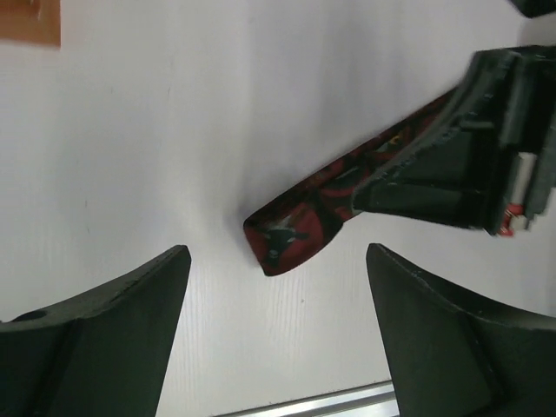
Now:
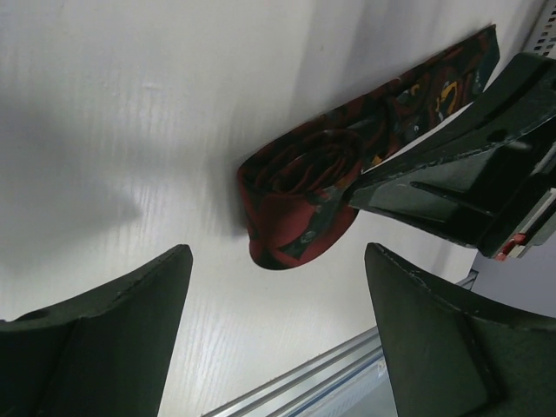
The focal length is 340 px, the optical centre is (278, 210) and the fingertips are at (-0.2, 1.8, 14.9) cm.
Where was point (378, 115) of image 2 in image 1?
[360, 164]
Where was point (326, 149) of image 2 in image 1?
[319, 194]
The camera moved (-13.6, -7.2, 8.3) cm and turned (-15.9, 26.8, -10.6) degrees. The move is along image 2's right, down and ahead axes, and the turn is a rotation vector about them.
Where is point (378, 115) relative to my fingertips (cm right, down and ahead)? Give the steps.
Match in image 1: (360, 164)
Lens distortion: small
Without the rotation = (360, 164) rotated by (15.9, -26.8, 10.6) degrees = (215, 63)
Parallax in x = 215 − 378 = -163 px
Pixels from centre = 215 − 278 = -63 px
Depth = (focal length × move right − pixels from centre × move ahead) / parallax = (340 × (-13.6) − (-63) × 8.3) / (-163) = (-4624 − (-522.9)) / (-163) = -4101.1 / (-163) = 25.2 cm
Right of the camera = (x − centre x) × depth / focal length = (378 − 278) × 25.2 / 340 = 7.4 cm
Down from the camera = (y − centre y) × depth / focal length = (115 − 210) × 25.2 / 340 = -7.0 cm
Offset = (right, down, depth) − fingertips = (7.4, -7.0, 25.2) − (-0.2, 1.8, 14.9) = (7.6, -8.8, 10.3) cm
Between the fingers? no
